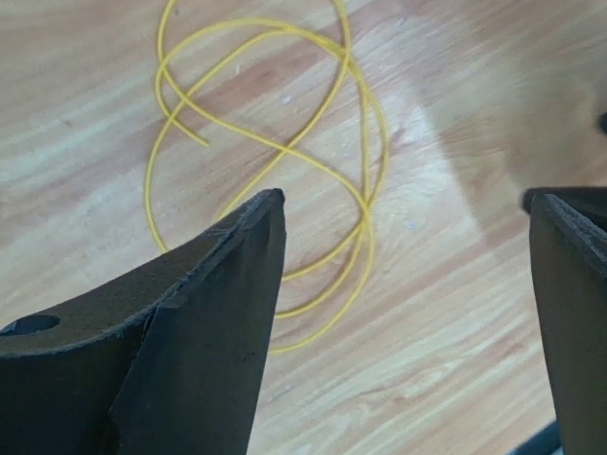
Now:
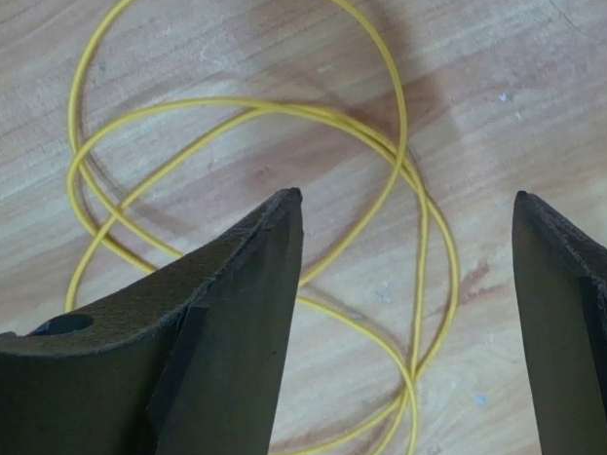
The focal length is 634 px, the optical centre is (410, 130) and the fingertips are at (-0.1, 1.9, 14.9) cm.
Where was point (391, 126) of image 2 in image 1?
[340, 40]
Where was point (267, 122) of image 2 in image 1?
[270, 41]
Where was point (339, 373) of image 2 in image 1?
[320, 211]
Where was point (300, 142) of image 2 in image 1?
[289, 53]
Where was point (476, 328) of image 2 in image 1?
[402, 173]
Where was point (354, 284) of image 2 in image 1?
[325, 145]
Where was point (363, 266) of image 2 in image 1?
[330, 132]
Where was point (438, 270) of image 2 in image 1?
[375, 132]
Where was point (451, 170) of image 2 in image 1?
[376, 67]
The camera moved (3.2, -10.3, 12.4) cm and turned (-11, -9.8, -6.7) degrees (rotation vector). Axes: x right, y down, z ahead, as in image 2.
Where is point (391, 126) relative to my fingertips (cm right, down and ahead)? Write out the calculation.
Match in image 1: (340, 40)
Lens distortion: small
Corrected for the turn = (340, 40) rotated by (11, 9.8, 6.7) degrees = (467, -90)
Parallax in y = -90 − 126 = -216 px
Pixels from centre = -90 − 130 = -220 px
Depth = (focal length × move down − pixels from centre × move ahead) ÷ parallax = (634 × (-10.3) − (-220) × 12.4) ÷ (-216) = (-6530.2 − (-2728)) ÷ (-216) = -3802.2 ÷ (-216) = 17.6 cm
Right of the camera = (x − centre x) × depth ÷ focal length = (391 − 410) × 17.6 ÷ 634 = -0.5 cm
Down from the camera = (y − centre y) × depth ÷ focal length = (126 − 130) × 17.6 ÷ 634 = -0.1 cm
From the fingertips = (right, down, depth) − fingertips = (-0.5, -0.1, 17.6) − (-0.1, 1.9, 14.9) = (-0.4, -2.0, 2.7) cm
Is that point where the fingertips would close? no
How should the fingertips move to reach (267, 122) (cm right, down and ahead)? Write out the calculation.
Match in image 1: (270, 41)
Lens distortion: small
Corrected for the turn = (270, 41) rotated by (11, 9.8, 6.7) degrees = (395, -95)
Parallax in y = -95 − 122 = -217 px
Pixels from centre = -95 − 130 = -225 px
Depth = (focal length × move down − pixels from centre × move ahead) ÷ parallax = (634 × (-10.3) − (-225) × 12.4) ÷ (-217) = (-6530.2 − (-2790)) ÷ (-217) = -3740.2 ÷ (-217) = 17.2 cm
Right of the camera = (x − centre x) × depth ÷ focal length = (267 − 410) × 17.2 ÷ 634 = -3.9 cm
Down from the camera = (y − centre y) × depth ÷ focal length = (122 − 130) × 17.2 ÷ 634 = -0.2 cm
From the fingertips = (right, down, depth) − fingertips = (-3.9, -0.2, 17.2) − (-0.1, 1.9, 14.9) = (-3.8, -2.1, 2.3) cm
Is that point where the fingertips would close? no
